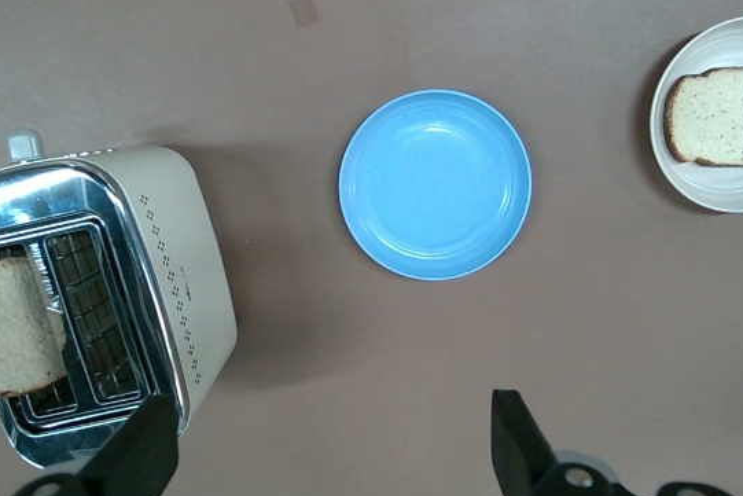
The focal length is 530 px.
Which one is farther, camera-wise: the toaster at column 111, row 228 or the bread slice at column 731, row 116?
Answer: The bread slice is further away.
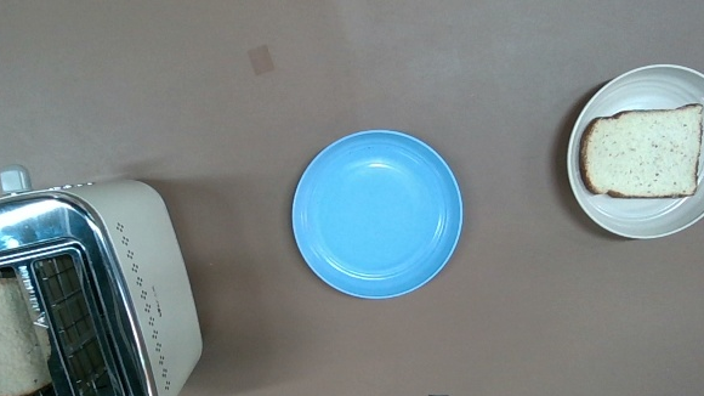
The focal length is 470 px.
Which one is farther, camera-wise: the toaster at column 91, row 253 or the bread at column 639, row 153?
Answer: The bread is further away.
